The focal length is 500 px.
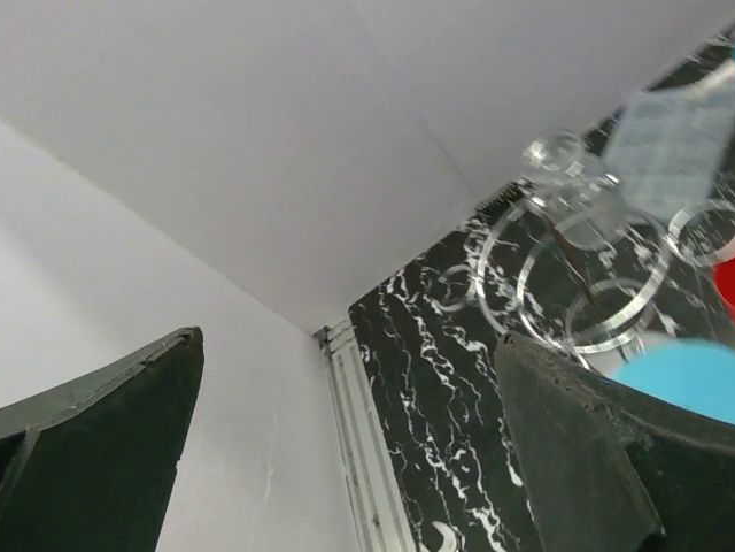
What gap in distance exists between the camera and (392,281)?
0.89 metres

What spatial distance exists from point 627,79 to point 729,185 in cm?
25.3

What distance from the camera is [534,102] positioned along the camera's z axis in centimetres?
75.6

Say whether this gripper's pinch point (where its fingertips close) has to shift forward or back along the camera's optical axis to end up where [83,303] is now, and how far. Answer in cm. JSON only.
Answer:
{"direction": "forward", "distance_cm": 38.2}

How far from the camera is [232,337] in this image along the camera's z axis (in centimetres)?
73.5

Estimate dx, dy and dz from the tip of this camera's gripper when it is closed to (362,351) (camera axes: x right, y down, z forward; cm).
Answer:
(-0.3, 10.7, 68.1)

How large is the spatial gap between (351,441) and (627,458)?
0.73 metres

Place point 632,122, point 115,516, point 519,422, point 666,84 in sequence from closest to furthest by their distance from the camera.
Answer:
point 115,516
point 519,422
point 632,122
point 666,84

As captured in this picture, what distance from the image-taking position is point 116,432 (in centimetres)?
9.4

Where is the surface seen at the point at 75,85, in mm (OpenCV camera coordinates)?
(-365, -237, 606)

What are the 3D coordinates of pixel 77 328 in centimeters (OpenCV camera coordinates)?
(-30.1, 5.4, 50.3)

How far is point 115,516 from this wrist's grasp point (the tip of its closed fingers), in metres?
0.07

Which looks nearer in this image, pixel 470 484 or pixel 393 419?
pixel 470 484

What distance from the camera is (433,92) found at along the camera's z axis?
712 mm

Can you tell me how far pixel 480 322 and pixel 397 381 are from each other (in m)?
0.15

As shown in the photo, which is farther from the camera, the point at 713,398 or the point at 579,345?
the point at 579,345

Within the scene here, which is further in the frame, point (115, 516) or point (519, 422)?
point (519, 422)

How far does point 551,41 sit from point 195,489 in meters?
0.73

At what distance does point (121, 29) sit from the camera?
0.58m

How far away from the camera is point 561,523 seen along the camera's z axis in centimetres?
10.3

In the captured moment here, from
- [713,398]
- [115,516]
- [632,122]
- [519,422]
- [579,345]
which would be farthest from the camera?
[632,122]

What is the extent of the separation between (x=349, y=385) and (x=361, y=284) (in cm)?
18.3

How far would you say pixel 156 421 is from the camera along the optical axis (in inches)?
4.46

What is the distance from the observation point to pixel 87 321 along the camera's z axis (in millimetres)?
521

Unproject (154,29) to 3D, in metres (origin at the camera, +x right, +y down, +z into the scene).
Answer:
(-0.256, -0.296, 0.588)

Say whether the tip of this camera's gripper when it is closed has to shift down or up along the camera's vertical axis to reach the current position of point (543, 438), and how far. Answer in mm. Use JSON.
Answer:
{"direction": "down", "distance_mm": 18}

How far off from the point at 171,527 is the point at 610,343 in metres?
0.51
